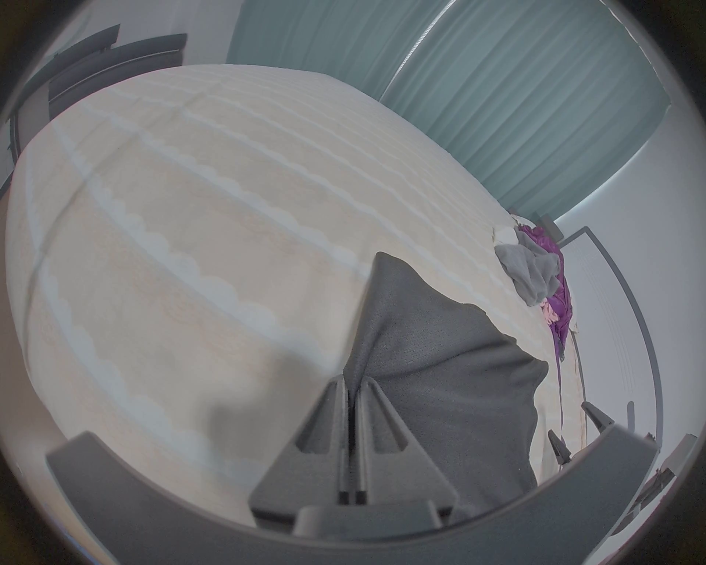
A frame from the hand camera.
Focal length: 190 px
**Question:** What's the camera's distance to the spot at pixel [331, 373] (metres)?
**Answer:** 0.107 m.

**Question:** Which lies at the greater depth: the spot at pixel [231, 321] or the spot at pixel [294, 250]?
**Answer:** The spot at pixel [294, 250].

**Question:** is the camera less than 0.064 m away from the spot at pixel [375, 361]
(Y/N)
**Answer:** N.

**Question:** Identify whichever of the spot at pixel [218, 134] and the spot at pixel [470, 288] lies farther from the camera.
**Answer:** The spot at pixel [470, 288].

**Question:** What distance is the spot at pixel [438, 180] from the camera at (metres)?
**Answer:** 0.413 m.

